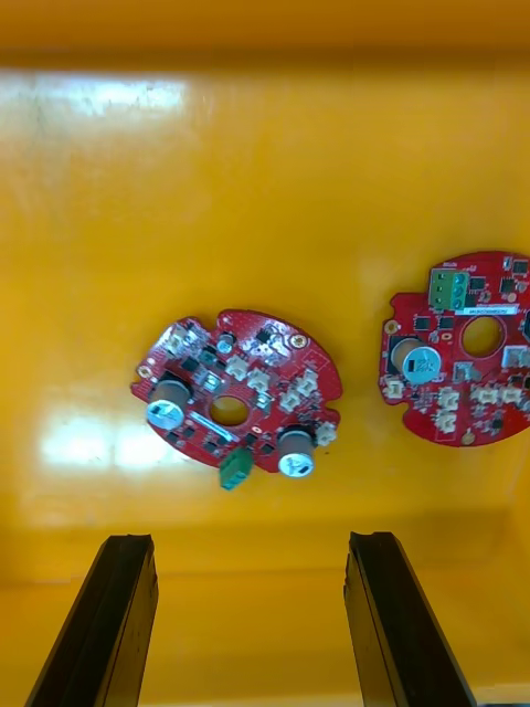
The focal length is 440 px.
(1) What depth would a depth sensor at the camera report for the board @ (236, 398)? Measure in centimetres. Just the number.
Solution: 20.0
